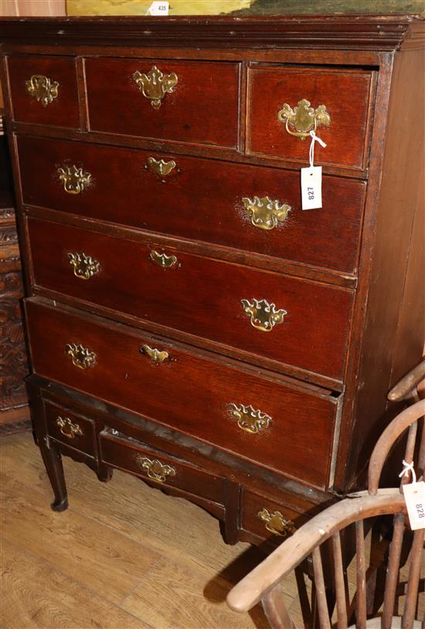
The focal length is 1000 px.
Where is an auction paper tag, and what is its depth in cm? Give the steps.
Pixel: (311, 188)
Endpoints: (311, 209), (313, 166)
Span in the image = sqrt((313 - 311)**2 + (209 - 166)**2) = 43 px
True span ~ 9.0 cm
Depth = focal length * true span / span in the image = 1000 * 9.0 / 43 = 209.3 cm
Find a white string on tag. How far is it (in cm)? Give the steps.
Pixel: (312, 147)
Endpoints: (311, 168), (314, 131)
Span in the image = sqrt((314 - 311)**2 + (168 - 131)**2) = 37 px
True span ~ 7.6 cm
Depth = focal length * true span / span in the image = 1000 * 7.6 / 37 = 205.4 cm
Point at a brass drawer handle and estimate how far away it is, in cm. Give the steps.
Pixel: (304, 118)
Endpoints: (278, 119), (330, 117)
Span in the image = sqrt((330 - 278)**2 + (119 - 117)**2) = 52 px
True span ~ 10.8 cm
Depth = focal length * true span / span in the image = 1000 * 10.8 / 52 = 207.7 cm
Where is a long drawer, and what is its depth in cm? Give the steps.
Pixel: (200, 201)
Endpoints: (21, 164), (358, 232)
Span in the image = sqrt((358 - 21)**2 + (232 - 164)**2) = 344 px
True span ~ 79.6 cm
Depth = focal length * true span / span in the image = 1000 * 79.6 / 344 = 231.4 cm
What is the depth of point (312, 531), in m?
1.878
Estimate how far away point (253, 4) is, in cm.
258.4
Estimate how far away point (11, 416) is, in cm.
345.9
